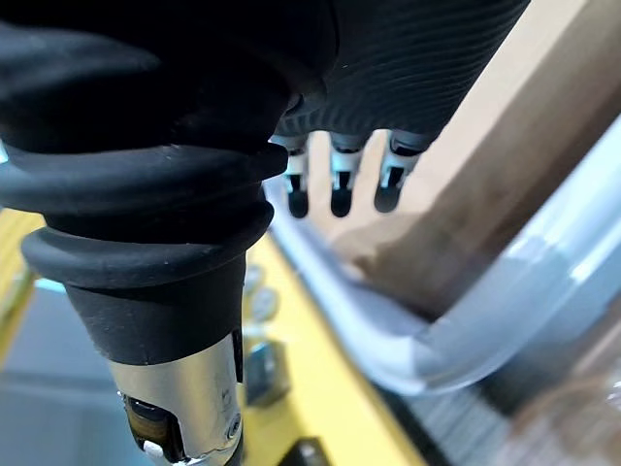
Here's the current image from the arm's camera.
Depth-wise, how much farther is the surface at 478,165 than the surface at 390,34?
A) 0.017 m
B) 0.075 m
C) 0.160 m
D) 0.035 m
C) 0.160 m
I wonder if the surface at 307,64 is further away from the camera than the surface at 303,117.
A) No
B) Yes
A) No
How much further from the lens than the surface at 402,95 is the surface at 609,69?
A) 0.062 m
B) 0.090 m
B) 0.090 m
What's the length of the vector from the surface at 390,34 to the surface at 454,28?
0.014 m.
